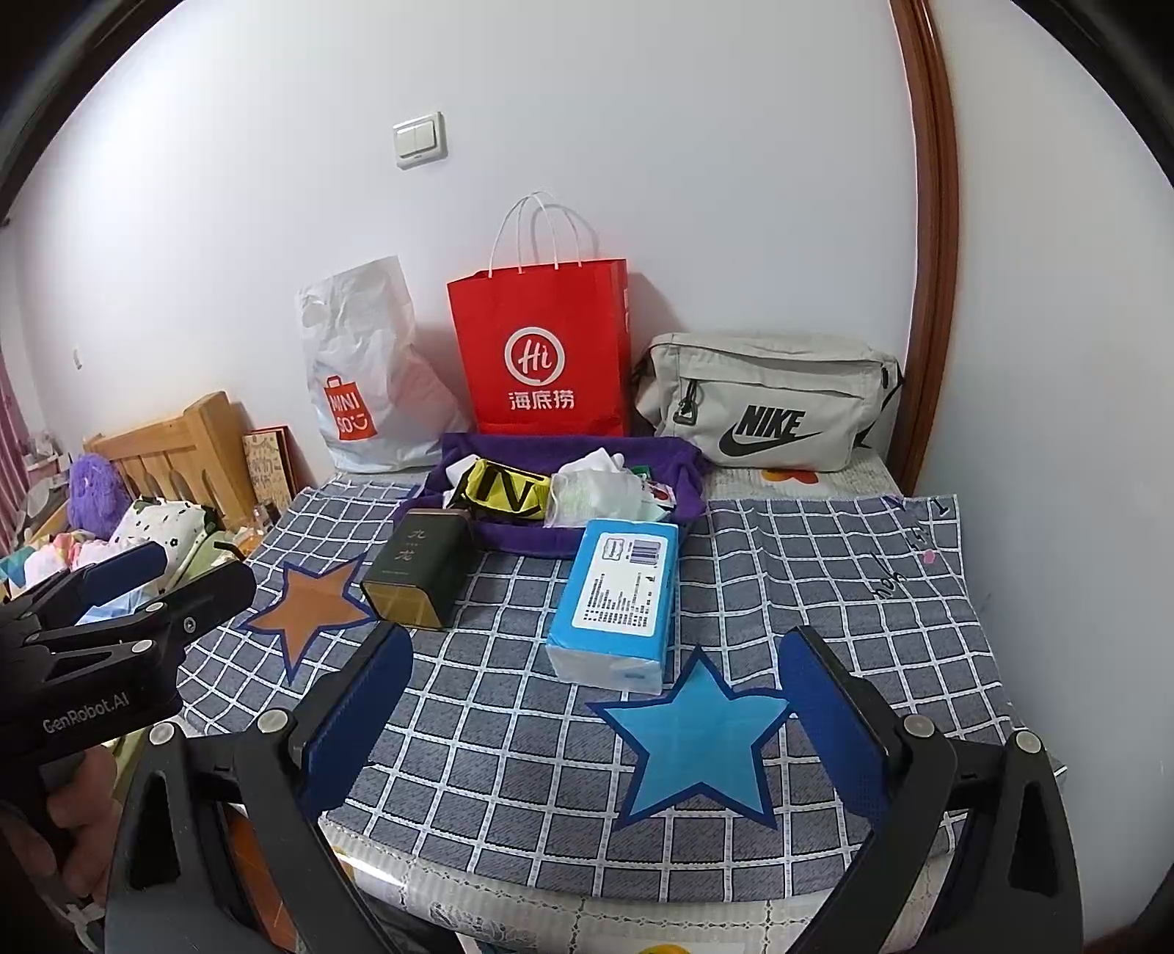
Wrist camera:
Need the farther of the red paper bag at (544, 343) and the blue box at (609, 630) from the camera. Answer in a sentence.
In this photo, of the red paper bag at (544, 343) and the blue box at (609, 630), the more distant one is the red paper bag.
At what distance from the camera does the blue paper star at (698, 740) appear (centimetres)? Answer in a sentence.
Seen from the camera, the blue paper star at (698, 740) lies at a depth of 30.1 centimetres.
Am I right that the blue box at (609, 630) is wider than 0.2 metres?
no
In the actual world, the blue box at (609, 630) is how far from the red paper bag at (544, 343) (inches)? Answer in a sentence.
The real-world distance between the blue box at (609, 630) and the red paper bag at (544, 343) is approximately 15.7 inches.
